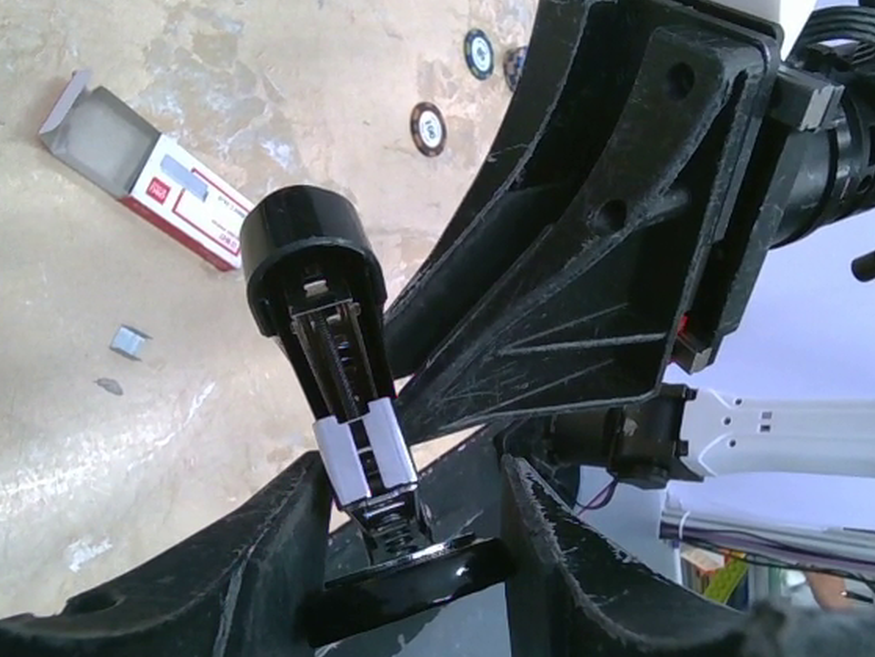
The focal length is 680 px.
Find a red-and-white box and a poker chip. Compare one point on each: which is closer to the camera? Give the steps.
Red-and-white box: at (98, 135), depth ~ 30.6 cm
Poker chip: at (425, 116), depth ~ 50.1 cm
Compare the depths: 30.6 < 50.1
Answer: red-and-white box
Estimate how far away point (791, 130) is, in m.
0.154
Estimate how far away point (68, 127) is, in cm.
29.4
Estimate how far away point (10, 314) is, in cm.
28.5
